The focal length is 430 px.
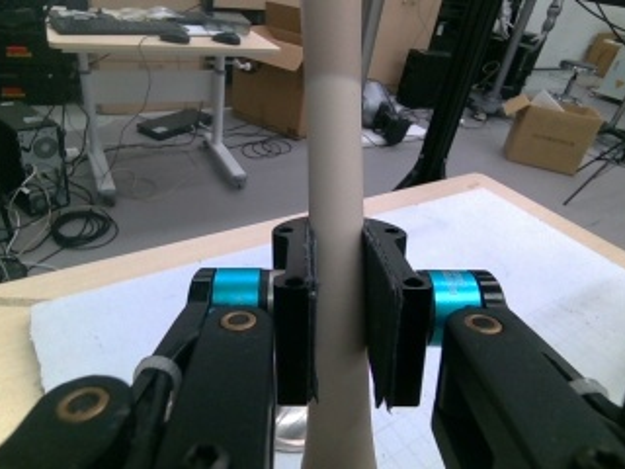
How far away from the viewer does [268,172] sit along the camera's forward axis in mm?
2165

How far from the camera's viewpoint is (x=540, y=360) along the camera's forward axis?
62 millimetres

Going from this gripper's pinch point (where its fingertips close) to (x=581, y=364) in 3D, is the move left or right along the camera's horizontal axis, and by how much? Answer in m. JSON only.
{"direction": "right", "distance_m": 0.306}

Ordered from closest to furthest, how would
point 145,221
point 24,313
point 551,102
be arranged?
point 24,313 → point 145,221 → point 551,102

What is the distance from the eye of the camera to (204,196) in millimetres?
1881

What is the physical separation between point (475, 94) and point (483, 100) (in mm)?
107

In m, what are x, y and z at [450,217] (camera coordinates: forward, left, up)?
(0.744, -0.237, 0.029)

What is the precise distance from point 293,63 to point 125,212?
1175mm

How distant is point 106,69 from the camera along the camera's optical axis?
69.39 inches

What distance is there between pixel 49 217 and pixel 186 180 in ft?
1.990

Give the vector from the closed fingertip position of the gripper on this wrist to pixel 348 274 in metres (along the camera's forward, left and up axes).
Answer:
(-0.014, -0.003, -0.002)

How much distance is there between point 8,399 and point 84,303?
0.376ft

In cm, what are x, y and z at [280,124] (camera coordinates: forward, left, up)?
(258.1, 19.9, 67.3)

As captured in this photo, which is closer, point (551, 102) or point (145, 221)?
point (145, 221)

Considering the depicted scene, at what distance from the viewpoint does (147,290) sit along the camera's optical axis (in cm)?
48.5

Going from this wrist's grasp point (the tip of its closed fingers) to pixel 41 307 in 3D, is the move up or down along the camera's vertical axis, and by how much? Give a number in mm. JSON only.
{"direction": "down", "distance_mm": 71}

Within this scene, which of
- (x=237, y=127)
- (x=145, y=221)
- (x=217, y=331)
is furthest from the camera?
(x=237, y=127)

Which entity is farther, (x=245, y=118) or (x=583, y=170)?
(x=583, y=170)

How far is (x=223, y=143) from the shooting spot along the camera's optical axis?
7.755ft

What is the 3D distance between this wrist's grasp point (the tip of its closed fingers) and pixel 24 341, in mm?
441

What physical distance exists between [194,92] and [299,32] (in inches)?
36.57

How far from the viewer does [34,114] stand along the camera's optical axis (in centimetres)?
149.9

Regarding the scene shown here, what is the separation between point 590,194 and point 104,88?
2790mm

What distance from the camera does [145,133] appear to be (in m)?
2.248

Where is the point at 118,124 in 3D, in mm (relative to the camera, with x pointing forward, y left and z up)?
(2347, 1101, 625)

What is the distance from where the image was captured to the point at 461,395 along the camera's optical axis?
0.070 metres

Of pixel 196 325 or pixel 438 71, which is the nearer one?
pixel 196 325
